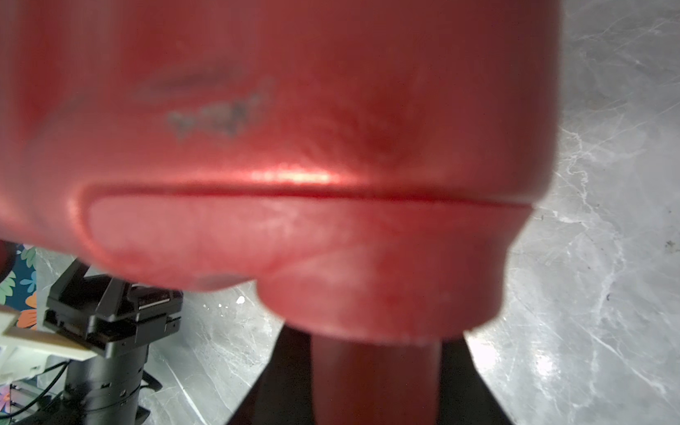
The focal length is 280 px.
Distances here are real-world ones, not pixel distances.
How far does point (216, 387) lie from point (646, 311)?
0.474 meters

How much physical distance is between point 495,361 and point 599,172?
0.180 m

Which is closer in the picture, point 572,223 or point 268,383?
point 268,383

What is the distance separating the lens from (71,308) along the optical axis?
11.00 inches

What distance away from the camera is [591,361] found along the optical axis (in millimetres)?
220

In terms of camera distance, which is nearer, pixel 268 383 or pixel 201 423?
pixel 268 383

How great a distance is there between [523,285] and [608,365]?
83 millimetres

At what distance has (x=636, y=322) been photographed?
8.08 inches

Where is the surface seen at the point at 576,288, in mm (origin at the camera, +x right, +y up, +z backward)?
(202, -61, -221)

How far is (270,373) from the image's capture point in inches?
2.92

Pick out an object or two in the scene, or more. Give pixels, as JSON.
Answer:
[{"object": "red caster wheel", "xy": [379, 403]}]

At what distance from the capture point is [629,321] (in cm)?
20.7

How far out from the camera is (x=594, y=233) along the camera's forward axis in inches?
8.39

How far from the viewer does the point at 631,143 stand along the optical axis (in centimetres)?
19.9

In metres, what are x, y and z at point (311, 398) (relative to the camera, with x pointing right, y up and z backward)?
(-0.006, -0.040, -0.067)

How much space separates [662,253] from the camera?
19.5cm

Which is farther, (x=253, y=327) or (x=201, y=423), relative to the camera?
(x=201, y=423)

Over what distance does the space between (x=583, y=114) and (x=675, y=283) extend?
142mm
